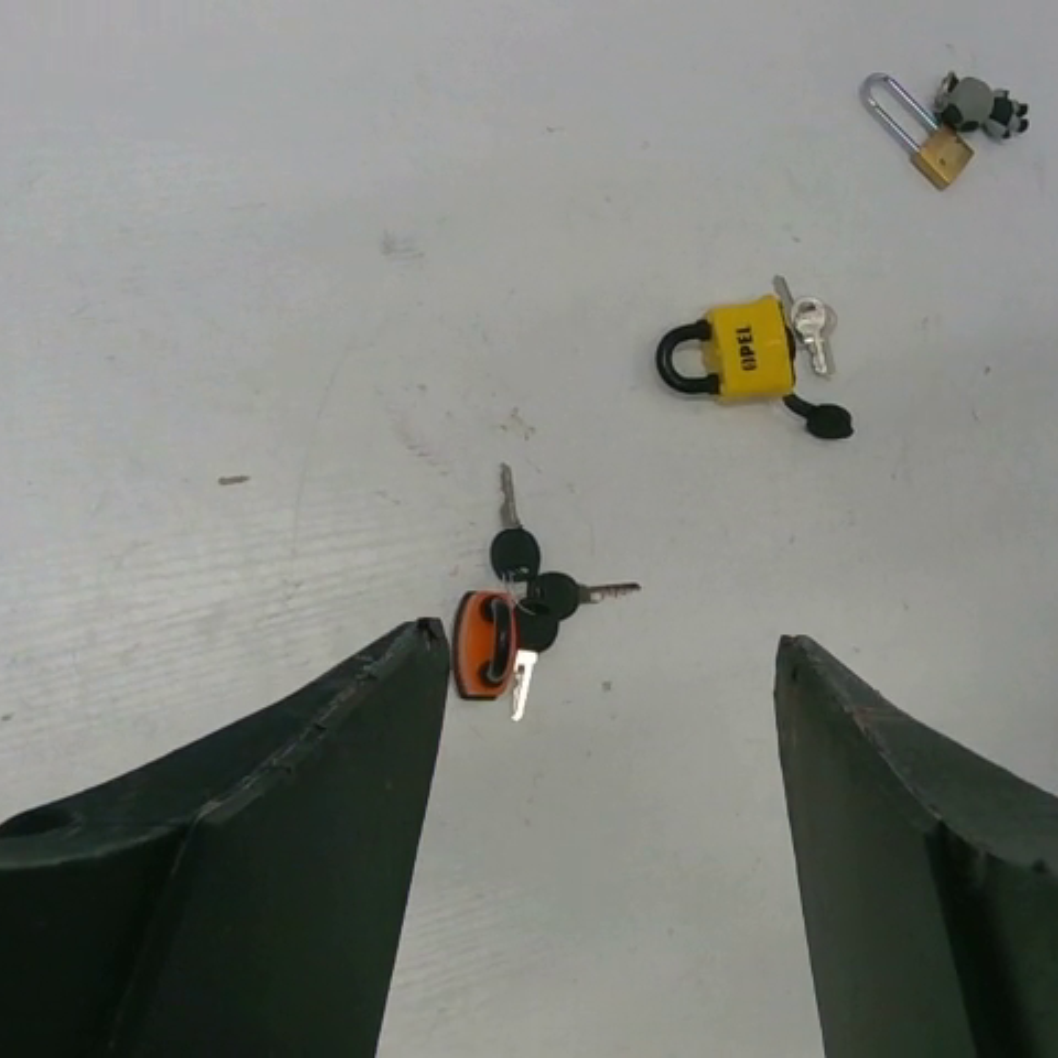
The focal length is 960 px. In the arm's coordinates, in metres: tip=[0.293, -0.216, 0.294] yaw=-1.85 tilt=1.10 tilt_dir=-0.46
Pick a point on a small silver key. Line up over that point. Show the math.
Small silver key: pixel (816, 318)
Going straight down, the gripper lands at: (412, 692)
Error right in the image ≈ 0.194 m
Error up in the image ≈ 0.196 m
Image right, in the arm's axes = (cos(yaw), sin(yaw)) = (cos(-1.85), sin(-1.85)) = (-0.276, -0.961)
Image up, in the arm's axes = (-sin(yaw), cos(yaw)) = (0.961, -0.276)
Move = error right · image right + error up · image up = 0.194 · (-0.276, -0.961) + 0.196 · (0.961, -0.276) = (0.135, -0.241) m
Goal = tip + move = (0.293, -0.216) + (0.135, -0.241) = (0.428, -0.457) m
Length of the move = √(0.135² + (-0.241)²) = 0.276 m
Lined up before moving (within 0.02 m)? 0.276 ≥ 0.02, so no
